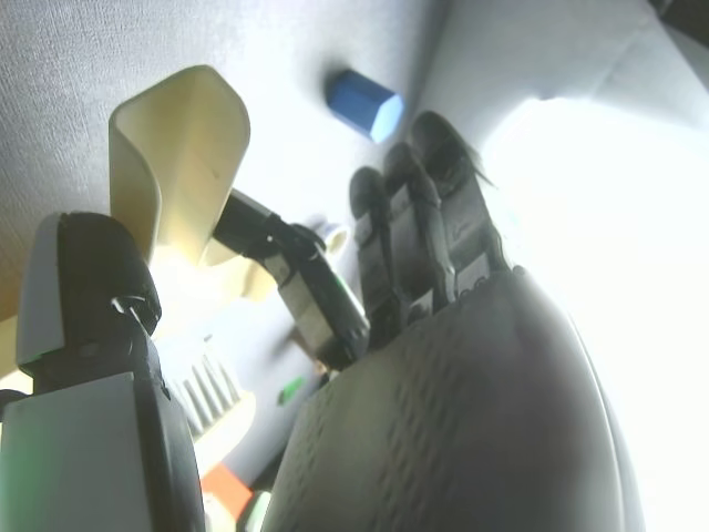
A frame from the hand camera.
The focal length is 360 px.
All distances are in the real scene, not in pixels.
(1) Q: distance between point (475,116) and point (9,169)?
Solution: approx. 31.7 cm
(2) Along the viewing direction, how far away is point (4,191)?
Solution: approx. 11.7 cm
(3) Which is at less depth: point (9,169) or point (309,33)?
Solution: point (9,169)
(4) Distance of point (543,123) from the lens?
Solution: approx. 29.8 cm
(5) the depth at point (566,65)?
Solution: approx. 26.8 cm
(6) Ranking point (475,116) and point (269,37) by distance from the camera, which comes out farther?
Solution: point (475,116)
